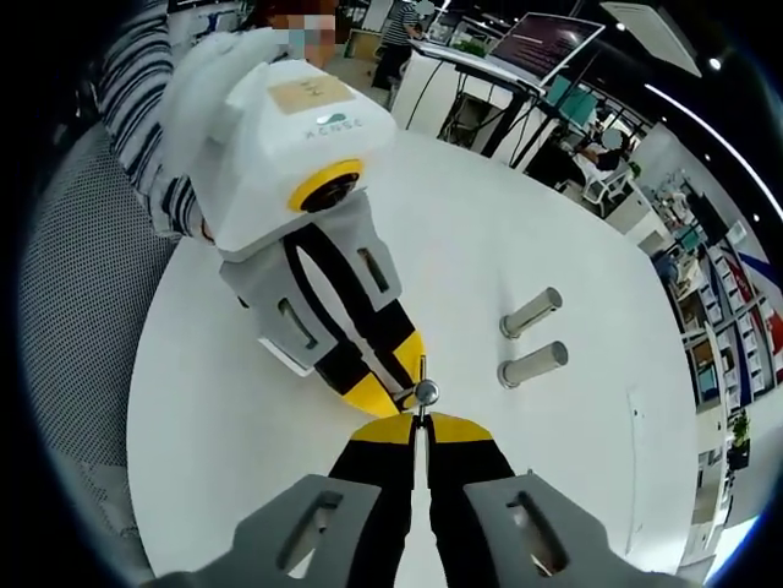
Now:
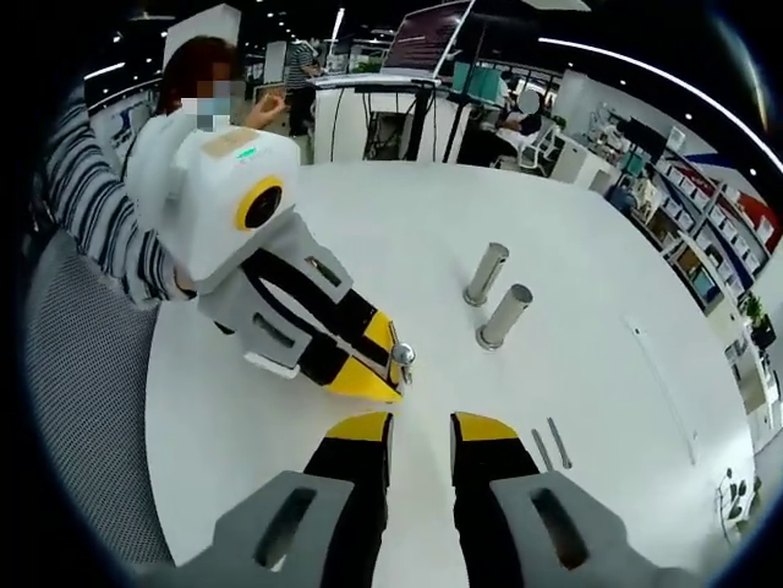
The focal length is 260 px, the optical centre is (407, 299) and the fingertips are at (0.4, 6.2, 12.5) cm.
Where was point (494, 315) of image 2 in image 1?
[525, 358]
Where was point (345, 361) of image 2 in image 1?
[364, 376]
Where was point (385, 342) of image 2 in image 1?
[412, 369]
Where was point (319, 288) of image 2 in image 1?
[363, 288]
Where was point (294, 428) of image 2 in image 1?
[291, 425]
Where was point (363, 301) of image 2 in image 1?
[404, 317]
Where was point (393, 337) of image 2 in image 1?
[421, 372]
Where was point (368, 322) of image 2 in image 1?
[402, 341]
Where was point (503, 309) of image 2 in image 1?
[536, 358]
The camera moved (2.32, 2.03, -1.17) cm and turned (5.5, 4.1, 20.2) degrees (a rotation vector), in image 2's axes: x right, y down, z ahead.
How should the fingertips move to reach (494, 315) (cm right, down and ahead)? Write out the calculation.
Same point in image 1: (525, 358)
Lens distortion: too large to triangulate
Estimated depth ≈ 19.9 cm
Right of the camera ≈ 7.0 cm
Down from the camera ≈ 1.3 cm
From the fingertips = (right, down, depth) - fingertips = (7.0, 1.3, 19.9) - (0.4, 6.2, 12.5) = (6.6, -4.9, 7.4) cm
If I closed now, would that point be between the fingertips? no
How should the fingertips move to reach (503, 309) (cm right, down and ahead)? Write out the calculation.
Same point in image 1: (536, 358)
Lens distortion: too large to triangulate
Estimated depth ≈ 18.6 cm
Right of the camera ≈ 7.2 cm
Down from the camera ≈ 0.7 cm
From the fingertips = (right, down, depth) - fingertips = (7.2, 0.7, 18.6) - (0.4, 6.2, 12.5) = (6.8, -5.5, 6.1) cm
If I closed now, would that point be between the fingertips? no
